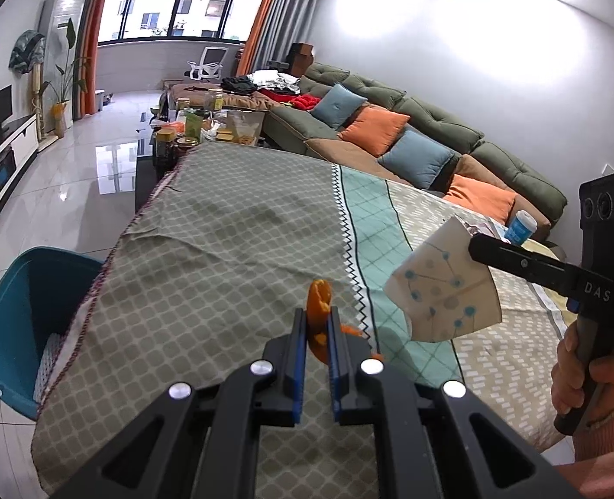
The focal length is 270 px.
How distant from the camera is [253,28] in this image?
2526mm

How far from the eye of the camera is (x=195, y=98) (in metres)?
1.56

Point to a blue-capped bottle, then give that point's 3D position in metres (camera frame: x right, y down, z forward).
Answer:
(520,226), at (0.454, -0.049, 0.431)

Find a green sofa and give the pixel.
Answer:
(443, 124)

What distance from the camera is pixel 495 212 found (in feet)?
3.73

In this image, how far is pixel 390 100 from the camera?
1847 millimetres

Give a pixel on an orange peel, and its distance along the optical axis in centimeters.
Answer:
[319, 306], 10.9 centimeters

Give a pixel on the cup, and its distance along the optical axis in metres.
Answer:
(444,295), 0.171 metres

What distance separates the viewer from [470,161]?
1.35 metres

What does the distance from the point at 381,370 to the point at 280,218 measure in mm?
217

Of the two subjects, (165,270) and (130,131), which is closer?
(165,270)

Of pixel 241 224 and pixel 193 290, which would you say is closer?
pixel 193 290

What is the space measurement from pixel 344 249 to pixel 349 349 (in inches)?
7.36

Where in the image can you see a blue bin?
(18, 315)

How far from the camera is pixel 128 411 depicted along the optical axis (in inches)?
4.01

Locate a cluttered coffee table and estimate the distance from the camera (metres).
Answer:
(200, 129), 0.976 metres

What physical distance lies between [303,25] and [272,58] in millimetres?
702

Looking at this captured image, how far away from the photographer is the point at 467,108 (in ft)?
5.01

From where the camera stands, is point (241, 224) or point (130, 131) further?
point (130, 131)

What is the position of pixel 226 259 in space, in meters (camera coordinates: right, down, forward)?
(-0.067, 0.008, 0.213)

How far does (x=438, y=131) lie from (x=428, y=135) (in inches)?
3.14

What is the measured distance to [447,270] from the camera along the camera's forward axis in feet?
0.55

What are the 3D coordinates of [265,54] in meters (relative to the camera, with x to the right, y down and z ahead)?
(-0.581, -2.592, 2.823)
